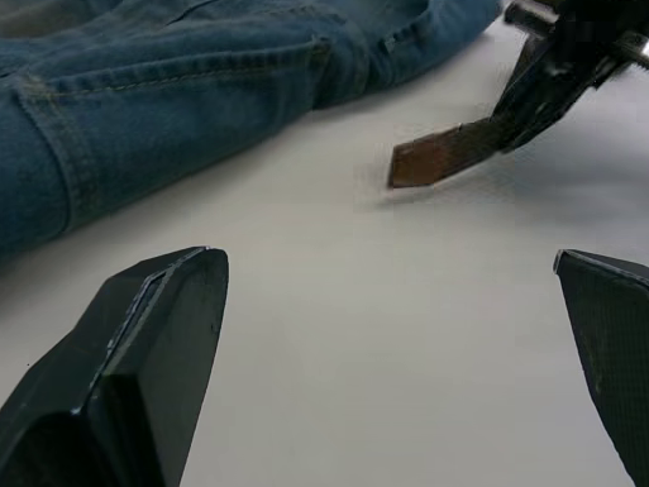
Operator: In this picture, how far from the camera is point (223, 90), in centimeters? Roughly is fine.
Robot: Depth: 24 centimeters.
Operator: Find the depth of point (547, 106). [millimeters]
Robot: It's 280 millimeters away.
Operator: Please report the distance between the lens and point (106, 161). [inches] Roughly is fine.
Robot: Approximately 8 inches.
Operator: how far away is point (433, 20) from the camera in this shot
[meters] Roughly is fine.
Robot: Estimated at 0.34 meters.
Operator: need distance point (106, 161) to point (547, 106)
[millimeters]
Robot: Somewhere around 231 millimeters.
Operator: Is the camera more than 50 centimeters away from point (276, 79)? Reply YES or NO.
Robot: NO.
